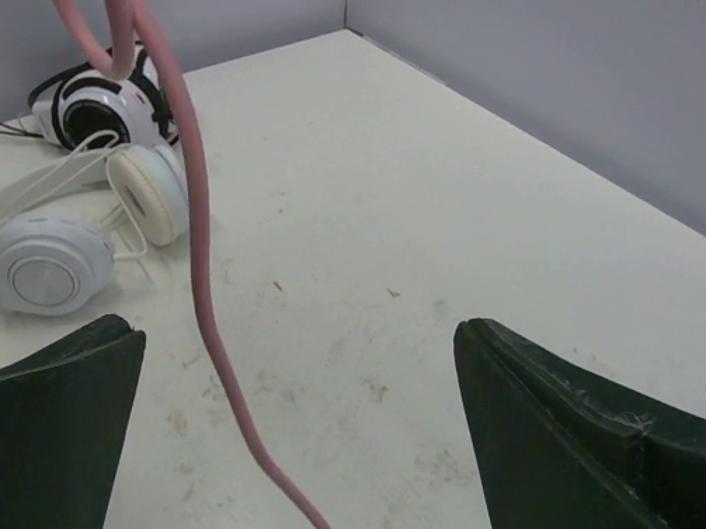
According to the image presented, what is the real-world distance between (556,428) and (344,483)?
0.30 meters

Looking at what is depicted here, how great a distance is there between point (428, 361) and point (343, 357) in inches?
2.41

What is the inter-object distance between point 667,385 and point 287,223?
0.32m

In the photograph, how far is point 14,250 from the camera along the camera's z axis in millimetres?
403

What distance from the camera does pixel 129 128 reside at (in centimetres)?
54.0

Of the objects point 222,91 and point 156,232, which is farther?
point 222,91

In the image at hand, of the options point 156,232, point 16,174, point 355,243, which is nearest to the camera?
point 156,232

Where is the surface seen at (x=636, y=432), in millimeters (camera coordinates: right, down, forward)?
(36, 21, 80)

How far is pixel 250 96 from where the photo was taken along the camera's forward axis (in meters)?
0.72

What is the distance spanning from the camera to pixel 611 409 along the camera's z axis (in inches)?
3.56

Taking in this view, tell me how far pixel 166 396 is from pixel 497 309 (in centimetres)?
25.6

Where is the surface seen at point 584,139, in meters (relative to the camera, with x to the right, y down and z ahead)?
(0.237, -0.129, 0.644)

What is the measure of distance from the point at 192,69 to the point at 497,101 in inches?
15.66

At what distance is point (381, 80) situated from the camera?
2.510 feet

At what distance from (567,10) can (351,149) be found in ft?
0.82

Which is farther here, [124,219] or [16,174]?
[16,174]

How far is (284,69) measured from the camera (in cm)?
77.8

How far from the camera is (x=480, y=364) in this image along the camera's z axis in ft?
0.44

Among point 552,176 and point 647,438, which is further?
point 552,176

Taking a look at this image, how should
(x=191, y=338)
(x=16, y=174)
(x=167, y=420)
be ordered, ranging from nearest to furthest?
(x=167, y=420) → (x=191, y=338) → (x=16, y=174)

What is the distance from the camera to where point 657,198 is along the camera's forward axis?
23.64 inches

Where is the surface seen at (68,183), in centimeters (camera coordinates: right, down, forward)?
(-26.9, -7.7, 55.5)

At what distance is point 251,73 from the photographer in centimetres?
76.5
